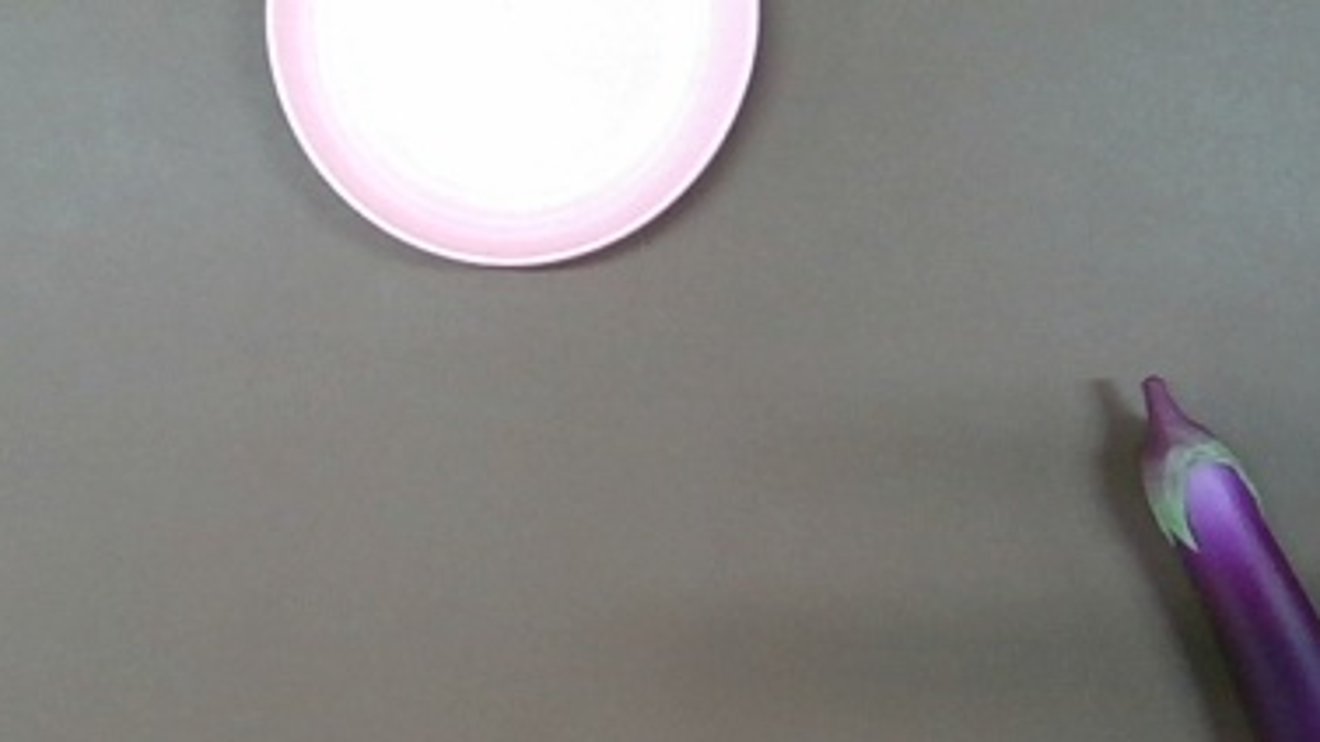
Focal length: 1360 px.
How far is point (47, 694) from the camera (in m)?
0.627
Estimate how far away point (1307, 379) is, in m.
0.572
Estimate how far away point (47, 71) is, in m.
0.580
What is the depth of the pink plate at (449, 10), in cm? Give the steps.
True span ≈ 19.7 cm
Edges: (267, 10), (758, 10)
Apparent span = 758 − 267 = 491 px
Distance = focal length × true span / apparent span = 1360 × 19.7 / 491 = 54.6 cm
